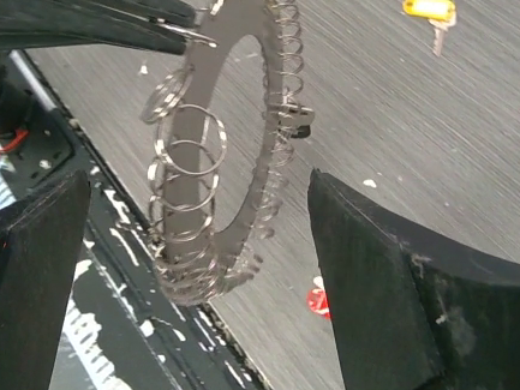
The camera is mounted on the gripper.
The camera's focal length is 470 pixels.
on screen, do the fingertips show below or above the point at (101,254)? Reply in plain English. The fingertips appear above the point at (101,254) in the image.
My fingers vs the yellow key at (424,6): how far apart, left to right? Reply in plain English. I need to move sideways to line up with the yellow key at (424,6), and the move is 22.7 cm to the right.
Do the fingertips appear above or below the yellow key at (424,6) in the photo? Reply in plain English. In the photo, the fingertips are below the yellow key at (424,6).
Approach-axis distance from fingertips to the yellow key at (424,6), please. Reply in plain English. Measured along the approach axis, the fingertips are short of the yellow key at (424,6) by 31.8 cm.
